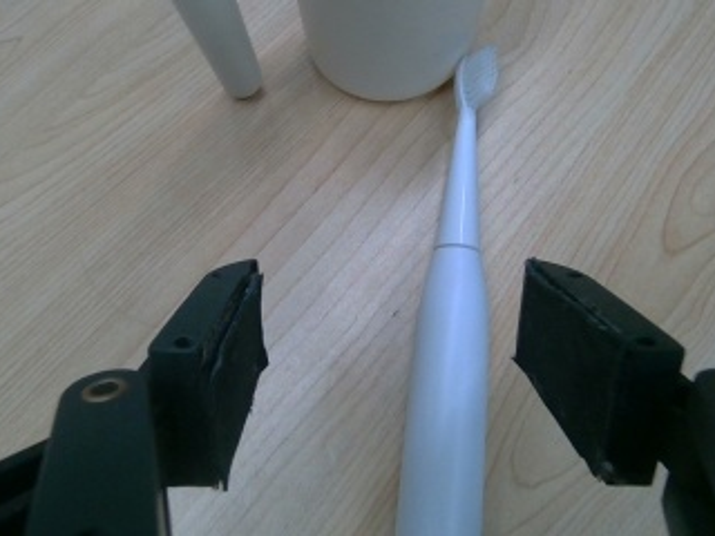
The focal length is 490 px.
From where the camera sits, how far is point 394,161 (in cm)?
19.4

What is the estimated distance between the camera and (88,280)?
18.5cm

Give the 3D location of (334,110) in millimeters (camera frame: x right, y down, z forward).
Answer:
(-10, -66, 202)

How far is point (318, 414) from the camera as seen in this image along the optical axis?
0.168 m

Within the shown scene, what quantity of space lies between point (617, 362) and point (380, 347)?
0.351ft

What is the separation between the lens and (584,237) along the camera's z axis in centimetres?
18.2

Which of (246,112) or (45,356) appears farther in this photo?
(246,112)

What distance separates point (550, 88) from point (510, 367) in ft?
0.379

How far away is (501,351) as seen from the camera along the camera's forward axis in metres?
0.172

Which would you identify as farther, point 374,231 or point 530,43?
point 530,43

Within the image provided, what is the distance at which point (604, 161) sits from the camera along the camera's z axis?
0.625 ft

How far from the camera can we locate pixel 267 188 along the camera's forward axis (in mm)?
194

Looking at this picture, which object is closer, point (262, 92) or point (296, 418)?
point (296, 418)

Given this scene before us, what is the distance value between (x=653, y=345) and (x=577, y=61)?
17.1 cm

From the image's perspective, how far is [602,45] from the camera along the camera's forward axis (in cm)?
20.5

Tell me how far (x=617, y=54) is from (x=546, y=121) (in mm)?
45

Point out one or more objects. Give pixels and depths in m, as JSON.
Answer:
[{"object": "white cup", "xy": [389, 43], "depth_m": 0.166}, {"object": "white electric toothbrush", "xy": [450, 336], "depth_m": 0.153}, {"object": "small white tube", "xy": [224, 52], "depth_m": 0.175}]

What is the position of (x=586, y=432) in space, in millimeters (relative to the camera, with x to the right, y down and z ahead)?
(38, 27, 81)
